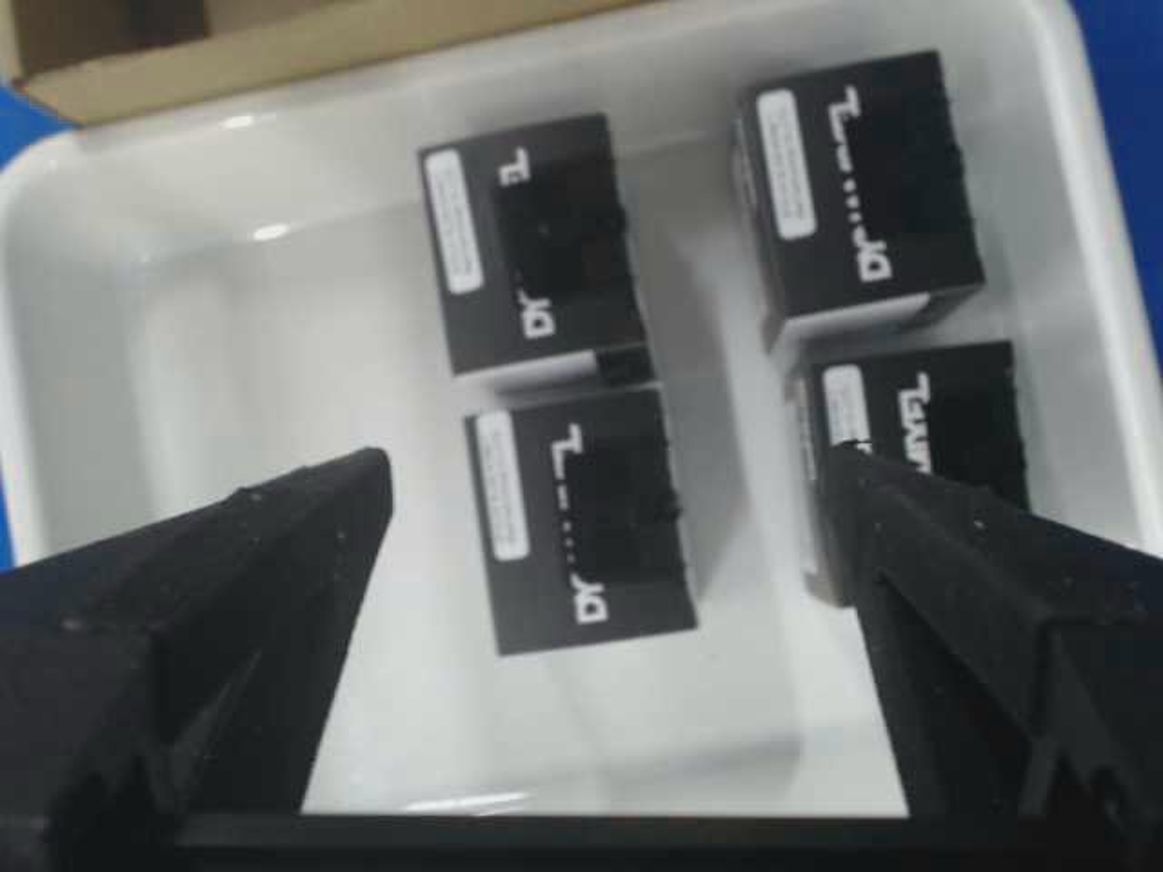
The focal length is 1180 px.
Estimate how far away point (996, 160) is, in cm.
32.0
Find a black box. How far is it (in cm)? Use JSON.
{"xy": [527, 217], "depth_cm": 28.1}
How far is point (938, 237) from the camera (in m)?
0.276
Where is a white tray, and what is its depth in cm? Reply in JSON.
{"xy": [220, 313], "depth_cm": 34.4}
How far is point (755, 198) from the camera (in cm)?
28.4
